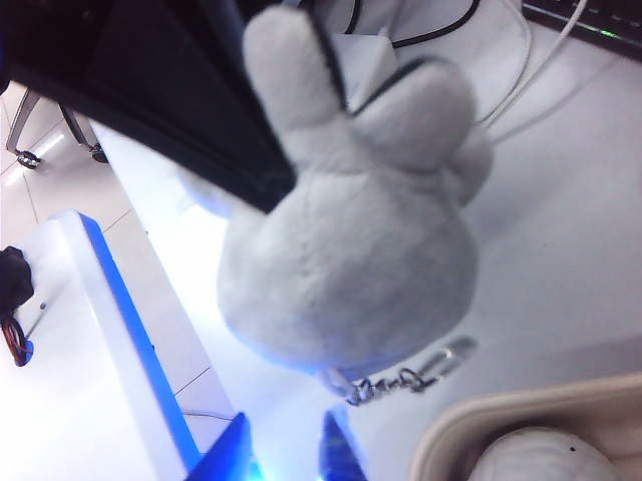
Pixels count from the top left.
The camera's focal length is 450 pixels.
Input: Report the depth value at pixel <152, 116>.
A. 214 mm B. 102 mm
Output: B
Input: Of pixel <553, 358> and pixel <421, 40>, which has the smaller depth?
A. pixel <553, 358> B. pixel <421, 40>
Output: A
Input: Given 1000 mm, is pixel <82, 166> nearer the camera than that?
A. Yes B. No
Output: B
Input: How far away does pixel <509, 283> sit from the point where this was shot?
A. 242 mm B. 531 mm
Output: A
Input: Which one is deeper in the image, pixel <544, 456> or pixel <172, 174>?
A. pixel <172, 174> B. pixel <544, 456>
Output: A
Input: Compute the norm of the vector from pixel <421, 40> to pixel <553, 358>.
A. 219 mm B. 355 mm
Output: A
Input: For the log: distance between pixel <544, 456> and pixel <82, 166>?
A. 2686 mm B. 1781 mm
Output: B
Input: Any idea how far pixel <509, 283> is from pixel <152, 116>?
A. 200 mm B. 131 mm
Output: A
